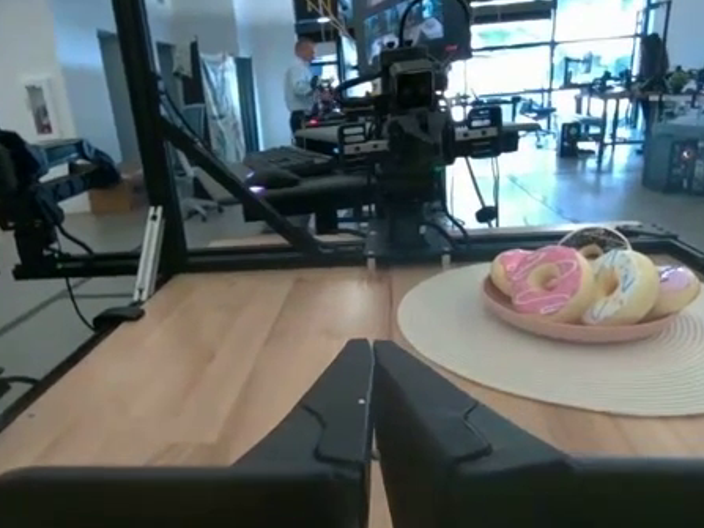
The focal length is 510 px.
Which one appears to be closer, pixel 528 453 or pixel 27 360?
pixel 528 453

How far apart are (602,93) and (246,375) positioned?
5304mm

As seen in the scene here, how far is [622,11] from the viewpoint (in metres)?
4.76

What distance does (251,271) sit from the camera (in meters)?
0.77

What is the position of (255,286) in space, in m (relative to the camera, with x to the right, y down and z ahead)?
(-0.134, 0.031, 0.706)

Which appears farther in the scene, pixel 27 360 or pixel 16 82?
pixel 16 82

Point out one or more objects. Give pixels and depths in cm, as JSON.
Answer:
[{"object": "larger donuts", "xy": [583, 282], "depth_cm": 49.4}]

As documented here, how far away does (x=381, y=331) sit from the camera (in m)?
0.55

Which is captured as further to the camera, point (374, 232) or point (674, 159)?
point (674, 159)

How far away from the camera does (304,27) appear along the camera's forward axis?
4.64m

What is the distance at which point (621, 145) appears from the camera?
16.525ft

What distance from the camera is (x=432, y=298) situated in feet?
2.02

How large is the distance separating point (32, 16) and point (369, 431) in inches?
211.05

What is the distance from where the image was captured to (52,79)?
14.259 ft

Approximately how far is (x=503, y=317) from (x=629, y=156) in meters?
5.22

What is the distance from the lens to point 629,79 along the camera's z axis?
4.85 meters

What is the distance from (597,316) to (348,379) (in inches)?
18.30

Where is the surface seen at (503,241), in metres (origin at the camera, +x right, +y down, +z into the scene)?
(0.220, -0.032, 0.763)
